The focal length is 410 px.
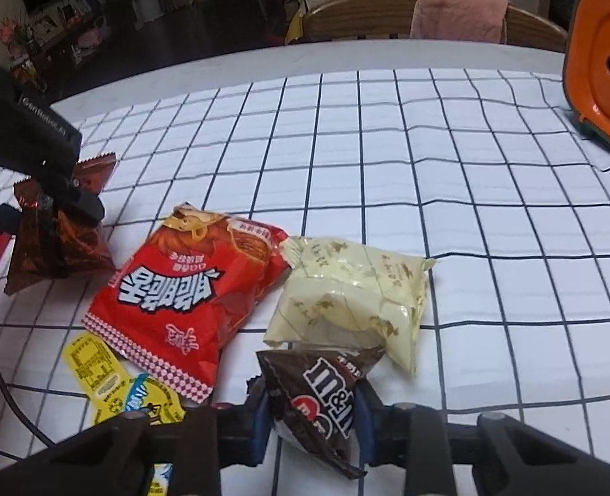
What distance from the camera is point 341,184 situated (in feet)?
0.937

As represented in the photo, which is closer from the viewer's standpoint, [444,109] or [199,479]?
[199,479]

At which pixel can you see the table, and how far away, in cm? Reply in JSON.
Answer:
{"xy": [515, 150], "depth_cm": 29.2}

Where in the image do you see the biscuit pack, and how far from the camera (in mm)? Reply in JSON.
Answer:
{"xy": [356, 304], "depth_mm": 172}

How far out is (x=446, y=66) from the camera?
405 mm

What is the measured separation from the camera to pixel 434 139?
31.0cm

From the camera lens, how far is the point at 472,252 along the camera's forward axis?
22.9cm

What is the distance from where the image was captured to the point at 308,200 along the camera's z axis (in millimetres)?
279

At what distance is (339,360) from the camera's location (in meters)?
0.131

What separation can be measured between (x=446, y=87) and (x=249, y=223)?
10.34 inches

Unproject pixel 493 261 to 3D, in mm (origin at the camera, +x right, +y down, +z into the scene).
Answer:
(110, 6, 223)

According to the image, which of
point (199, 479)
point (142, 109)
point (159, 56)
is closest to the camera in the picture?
point (199, 479)

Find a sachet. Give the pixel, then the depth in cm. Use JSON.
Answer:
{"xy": [103, 375], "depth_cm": 19.5}

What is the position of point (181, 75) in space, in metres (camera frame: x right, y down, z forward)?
(-0.160, -0.229, 0.490)

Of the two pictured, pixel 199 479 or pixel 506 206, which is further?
pixel 506 206

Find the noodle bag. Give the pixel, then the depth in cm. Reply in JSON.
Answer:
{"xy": [191, 298], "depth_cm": 19.7}

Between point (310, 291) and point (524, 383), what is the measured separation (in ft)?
0.373

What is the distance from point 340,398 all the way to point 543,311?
0.140 meters

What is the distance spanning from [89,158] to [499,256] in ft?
1.275

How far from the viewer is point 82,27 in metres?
2.828

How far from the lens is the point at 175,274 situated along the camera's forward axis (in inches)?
8.41
